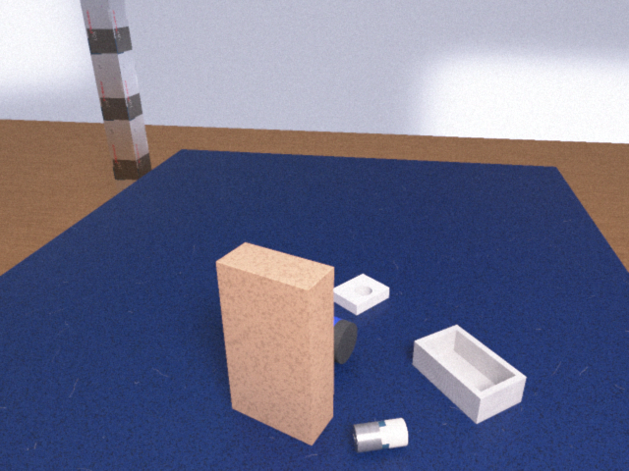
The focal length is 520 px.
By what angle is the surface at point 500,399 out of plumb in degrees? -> 0 deg
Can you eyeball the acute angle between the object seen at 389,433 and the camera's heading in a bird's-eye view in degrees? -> 81 deg
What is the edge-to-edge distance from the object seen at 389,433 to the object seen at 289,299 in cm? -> 3 cm
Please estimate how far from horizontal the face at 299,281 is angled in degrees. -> 2 deg
